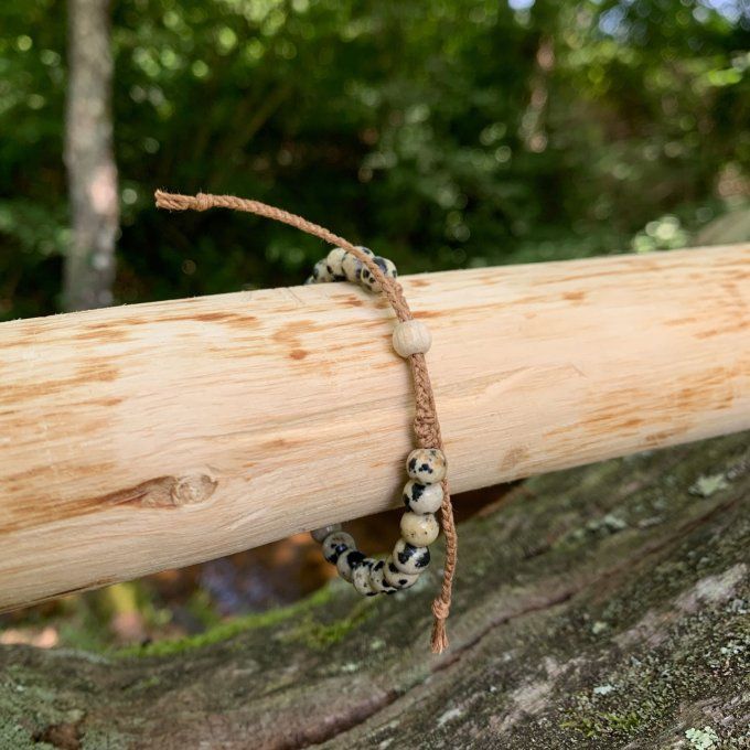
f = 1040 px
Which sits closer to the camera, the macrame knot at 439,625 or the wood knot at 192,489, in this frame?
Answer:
The wood knot is nearer.
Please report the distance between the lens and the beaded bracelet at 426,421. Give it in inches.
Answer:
Depth: 8.1 in.
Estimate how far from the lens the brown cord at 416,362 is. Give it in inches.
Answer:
Depth: 8.1 in.
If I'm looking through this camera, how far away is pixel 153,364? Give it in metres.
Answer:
Around 0.193 m.
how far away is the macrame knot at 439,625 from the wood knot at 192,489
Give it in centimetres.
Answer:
Estimated: 6.6 cm.
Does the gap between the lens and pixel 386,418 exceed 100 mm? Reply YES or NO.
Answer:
YES
